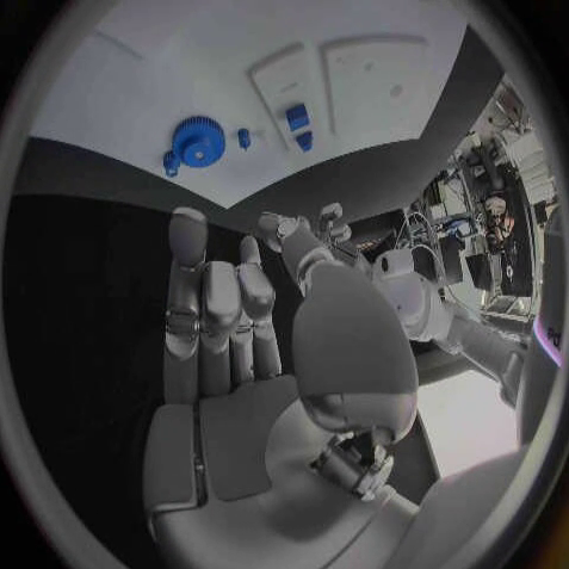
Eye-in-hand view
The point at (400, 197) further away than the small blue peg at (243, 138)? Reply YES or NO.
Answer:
YES
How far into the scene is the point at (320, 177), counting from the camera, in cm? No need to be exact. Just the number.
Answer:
29
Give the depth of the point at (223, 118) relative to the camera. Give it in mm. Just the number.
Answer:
127
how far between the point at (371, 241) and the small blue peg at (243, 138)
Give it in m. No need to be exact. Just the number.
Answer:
1.50
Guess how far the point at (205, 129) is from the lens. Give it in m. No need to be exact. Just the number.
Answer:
0.12
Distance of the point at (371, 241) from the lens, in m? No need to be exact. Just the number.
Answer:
1.36
